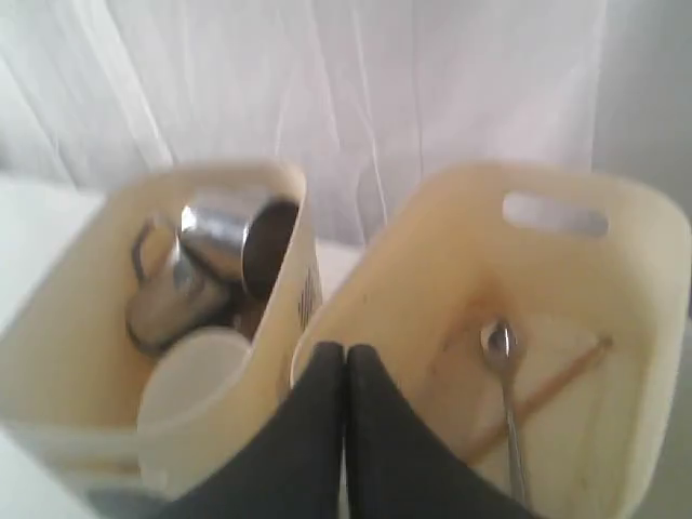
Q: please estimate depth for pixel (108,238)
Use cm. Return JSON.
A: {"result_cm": 44.9}
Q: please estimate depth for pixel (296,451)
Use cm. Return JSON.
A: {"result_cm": 7.4}
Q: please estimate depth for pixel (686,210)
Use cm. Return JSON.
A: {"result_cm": 47.3}
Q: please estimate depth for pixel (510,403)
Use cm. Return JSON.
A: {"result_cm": 41.0}
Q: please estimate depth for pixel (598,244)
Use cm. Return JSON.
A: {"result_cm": 41.0}
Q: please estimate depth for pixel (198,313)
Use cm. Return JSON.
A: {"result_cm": 45.5}
